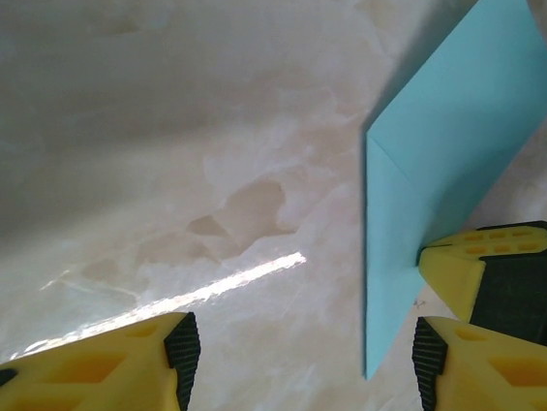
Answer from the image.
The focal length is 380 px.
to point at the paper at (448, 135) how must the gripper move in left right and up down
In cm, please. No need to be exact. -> 8 cm to the right and 1 cm up
